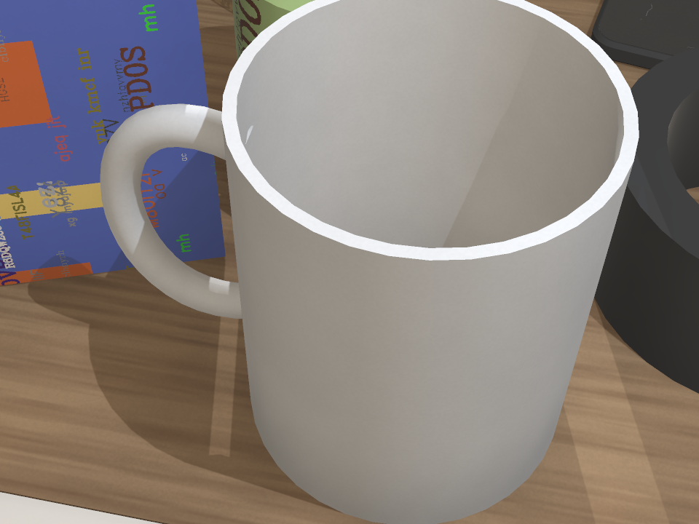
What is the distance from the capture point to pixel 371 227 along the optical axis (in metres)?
0.31

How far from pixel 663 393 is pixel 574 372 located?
0.082 feet

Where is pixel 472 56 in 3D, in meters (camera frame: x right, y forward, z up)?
(0.030, 0.264, 0.050)

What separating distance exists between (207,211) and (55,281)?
0.05m

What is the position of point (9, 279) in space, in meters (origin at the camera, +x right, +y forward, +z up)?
(-0.102, 0.324, -0.005)

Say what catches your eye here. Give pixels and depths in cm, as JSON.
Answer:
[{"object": "mug", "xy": [407, 161], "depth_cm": 29.4}]

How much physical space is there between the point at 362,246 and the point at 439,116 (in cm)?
9.1

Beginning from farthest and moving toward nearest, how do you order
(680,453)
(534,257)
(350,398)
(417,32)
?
(680,453) → (417,32) → (350,398) → (534,257)

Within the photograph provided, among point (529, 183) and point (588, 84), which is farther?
point (529, 183)

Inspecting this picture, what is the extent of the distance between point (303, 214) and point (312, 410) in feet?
0.20

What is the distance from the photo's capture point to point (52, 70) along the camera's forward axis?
27.0 centimetres

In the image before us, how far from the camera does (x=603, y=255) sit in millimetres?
232

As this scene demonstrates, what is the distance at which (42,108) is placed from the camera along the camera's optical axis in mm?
279

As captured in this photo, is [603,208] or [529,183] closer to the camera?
[603,208]

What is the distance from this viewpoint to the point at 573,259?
21.3 cm

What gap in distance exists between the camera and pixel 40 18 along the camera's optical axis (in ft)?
0.85

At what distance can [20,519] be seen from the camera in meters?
0.28

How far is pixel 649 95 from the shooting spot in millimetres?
314
